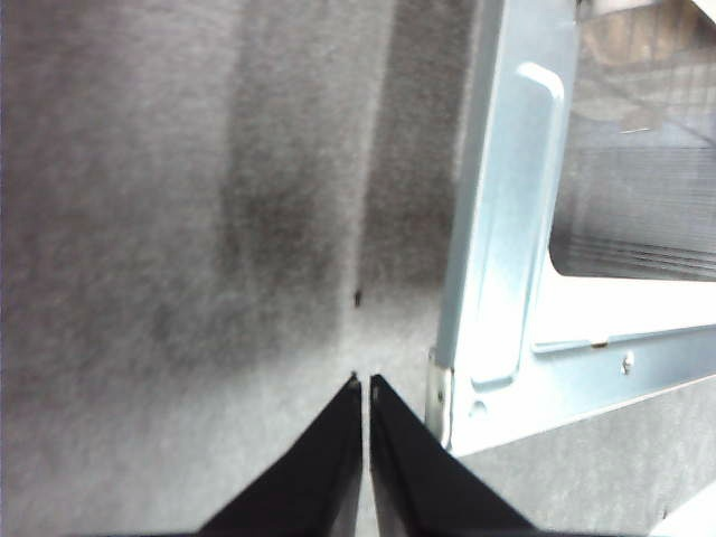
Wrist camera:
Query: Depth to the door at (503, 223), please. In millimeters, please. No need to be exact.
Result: 114 mm.
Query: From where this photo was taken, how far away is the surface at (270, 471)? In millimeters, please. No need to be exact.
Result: 80 mm.
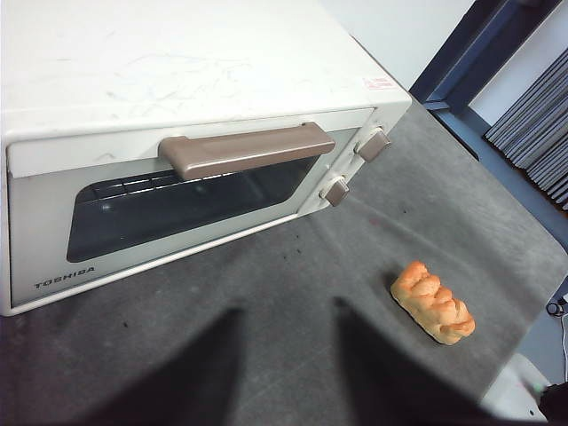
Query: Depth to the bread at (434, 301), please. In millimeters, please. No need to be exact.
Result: 484 mm.
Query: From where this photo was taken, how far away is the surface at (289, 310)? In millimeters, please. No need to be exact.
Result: 434 mm.
